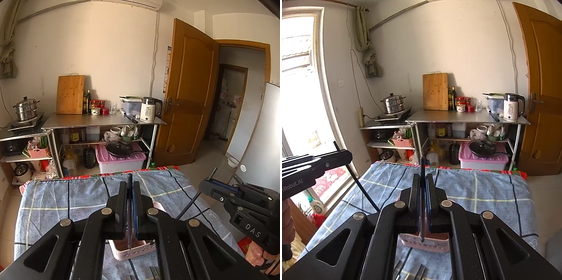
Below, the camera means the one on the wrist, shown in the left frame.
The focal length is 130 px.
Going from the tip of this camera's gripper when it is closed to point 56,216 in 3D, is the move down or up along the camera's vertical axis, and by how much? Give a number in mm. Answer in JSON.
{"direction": "down", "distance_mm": 217}

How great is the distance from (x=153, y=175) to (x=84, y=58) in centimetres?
137.5

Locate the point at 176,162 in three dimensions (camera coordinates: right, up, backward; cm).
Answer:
(53.4, -31.3, -187.5)

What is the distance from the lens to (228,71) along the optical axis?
2.389 meters

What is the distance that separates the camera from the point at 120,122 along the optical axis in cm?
122.9

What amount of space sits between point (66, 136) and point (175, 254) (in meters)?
1.531

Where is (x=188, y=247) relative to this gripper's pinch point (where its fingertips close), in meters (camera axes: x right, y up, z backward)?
(0.038, -0.013, 0.076)

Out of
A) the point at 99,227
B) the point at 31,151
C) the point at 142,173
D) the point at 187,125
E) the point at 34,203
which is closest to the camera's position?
the point at 99,227

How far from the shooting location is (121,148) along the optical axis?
1396 mm

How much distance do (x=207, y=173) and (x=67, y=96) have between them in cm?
219.2

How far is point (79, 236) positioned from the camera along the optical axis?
0.183 ft

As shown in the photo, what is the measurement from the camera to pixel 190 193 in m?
0.542

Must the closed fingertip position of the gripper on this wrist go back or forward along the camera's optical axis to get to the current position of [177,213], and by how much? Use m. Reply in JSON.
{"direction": "forward", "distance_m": 0.308}

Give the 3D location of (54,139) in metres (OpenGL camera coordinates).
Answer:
(-0.775, 0.021, -1.037)

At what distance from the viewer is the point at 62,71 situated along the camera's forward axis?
112.6cm

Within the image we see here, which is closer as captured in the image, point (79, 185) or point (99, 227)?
point (99, 227)

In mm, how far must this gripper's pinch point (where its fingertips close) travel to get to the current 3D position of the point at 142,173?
508

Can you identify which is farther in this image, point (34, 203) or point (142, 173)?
point (142, 173)

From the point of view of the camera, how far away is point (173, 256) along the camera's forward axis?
4.1 cm

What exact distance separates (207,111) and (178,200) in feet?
5.116

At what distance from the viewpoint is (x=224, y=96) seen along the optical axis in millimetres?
2901

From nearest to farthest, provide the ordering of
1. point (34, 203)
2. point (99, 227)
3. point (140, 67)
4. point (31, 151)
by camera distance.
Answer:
point (99, 227) → point (34, 203) → point (31, 151) → point (140, 67)

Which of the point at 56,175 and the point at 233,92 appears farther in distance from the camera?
the point at 233,92

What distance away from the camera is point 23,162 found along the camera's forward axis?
3.470 feet

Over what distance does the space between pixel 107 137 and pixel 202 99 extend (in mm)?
1305

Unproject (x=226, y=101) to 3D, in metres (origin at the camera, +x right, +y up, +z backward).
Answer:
(2.394, 1.099, -2.999)

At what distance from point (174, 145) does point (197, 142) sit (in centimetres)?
43.4
